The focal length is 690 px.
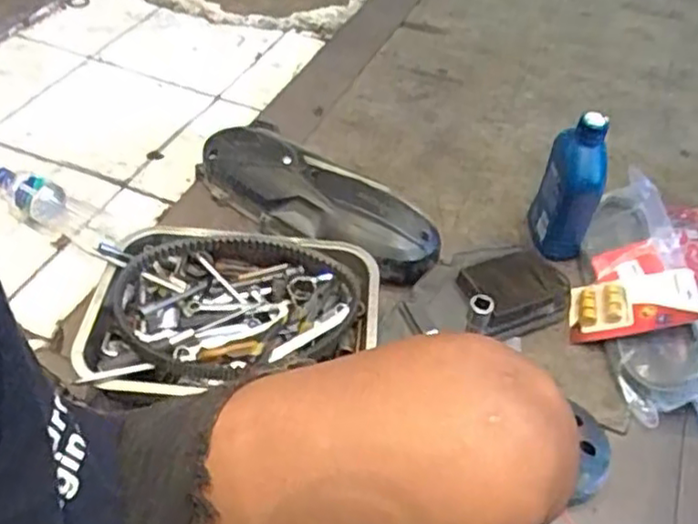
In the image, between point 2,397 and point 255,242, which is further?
point 255,242

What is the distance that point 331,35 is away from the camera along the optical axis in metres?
1.600

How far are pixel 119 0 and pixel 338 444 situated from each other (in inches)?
70.05

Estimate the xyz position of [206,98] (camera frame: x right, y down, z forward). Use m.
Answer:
(-0.306, -0.353, 1.479)

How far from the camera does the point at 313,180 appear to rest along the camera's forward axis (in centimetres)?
110.8

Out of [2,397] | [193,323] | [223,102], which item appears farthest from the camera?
[223,102]

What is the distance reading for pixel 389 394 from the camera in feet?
1.012

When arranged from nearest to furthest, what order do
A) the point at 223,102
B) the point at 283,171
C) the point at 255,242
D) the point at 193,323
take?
the point at 193,323
the point at 255,242
the point at 283,171
the point at 223,102

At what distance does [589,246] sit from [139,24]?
1272 millimetres

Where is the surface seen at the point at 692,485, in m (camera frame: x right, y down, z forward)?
(0.425, 0.277, 0.853)

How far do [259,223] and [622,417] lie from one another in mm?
614

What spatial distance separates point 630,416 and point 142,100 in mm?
1177

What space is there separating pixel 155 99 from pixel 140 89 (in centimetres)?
5.8

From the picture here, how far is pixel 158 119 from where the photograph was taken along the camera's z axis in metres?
1.506

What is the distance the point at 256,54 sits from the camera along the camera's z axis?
1.620 m

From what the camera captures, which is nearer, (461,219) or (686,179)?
(461,219)

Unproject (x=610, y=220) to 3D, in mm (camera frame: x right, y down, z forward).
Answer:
(419, -66, 1099)

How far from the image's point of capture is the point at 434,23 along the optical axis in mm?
1674

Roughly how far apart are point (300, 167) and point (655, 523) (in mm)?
716

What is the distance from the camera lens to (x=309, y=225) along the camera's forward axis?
1.085 meters

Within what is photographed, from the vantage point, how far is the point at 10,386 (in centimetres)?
24.6

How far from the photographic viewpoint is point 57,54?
1.591m

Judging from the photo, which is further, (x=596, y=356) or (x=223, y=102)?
(x=223, y=102)
